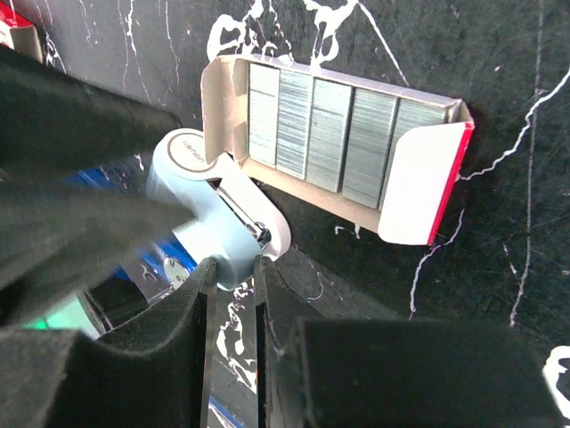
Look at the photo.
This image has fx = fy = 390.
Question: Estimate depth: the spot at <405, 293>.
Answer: 13.6cm.

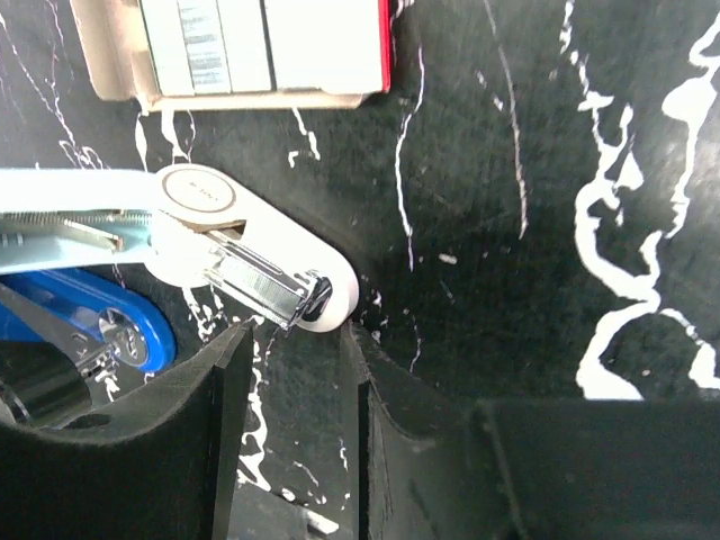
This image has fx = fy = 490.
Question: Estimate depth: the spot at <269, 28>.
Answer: 11.3cm.

